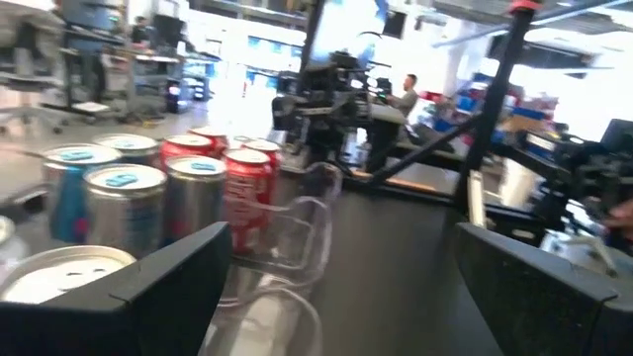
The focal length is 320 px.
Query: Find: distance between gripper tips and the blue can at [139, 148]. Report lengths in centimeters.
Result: 28.7 centimetres
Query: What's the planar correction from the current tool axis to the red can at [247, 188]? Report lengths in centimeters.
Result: 9.8 centimetres to the left; 8.5 centimetres down
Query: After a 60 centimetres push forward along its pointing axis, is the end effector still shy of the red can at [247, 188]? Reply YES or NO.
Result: NO
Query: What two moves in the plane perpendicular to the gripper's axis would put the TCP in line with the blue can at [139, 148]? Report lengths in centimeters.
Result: 19.0 centimetres to the left; 2.2 centimetres down
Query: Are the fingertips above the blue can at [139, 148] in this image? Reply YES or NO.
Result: NO
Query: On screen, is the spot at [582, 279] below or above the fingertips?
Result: below
